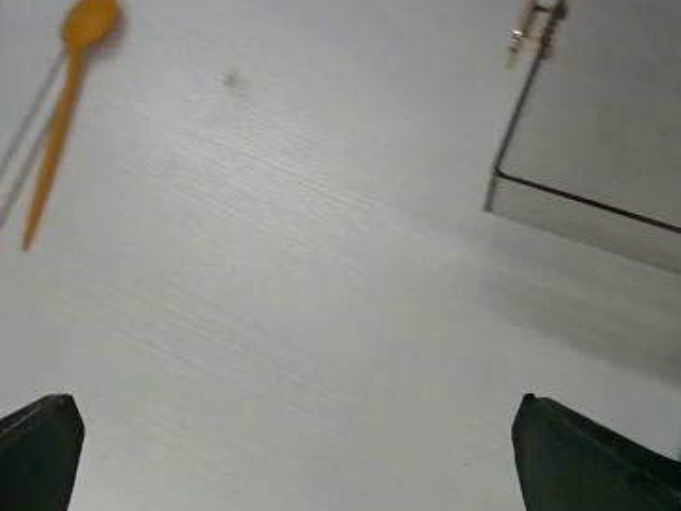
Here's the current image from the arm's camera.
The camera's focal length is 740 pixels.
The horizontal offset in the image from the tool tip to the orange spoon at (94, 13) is 13.1 cm to the left.
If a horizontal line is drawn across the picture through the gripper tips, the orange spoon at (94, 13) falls above it.
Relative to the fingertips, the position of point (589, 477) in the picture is lower.
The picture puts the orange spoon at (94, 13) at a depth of 47.3 cm.
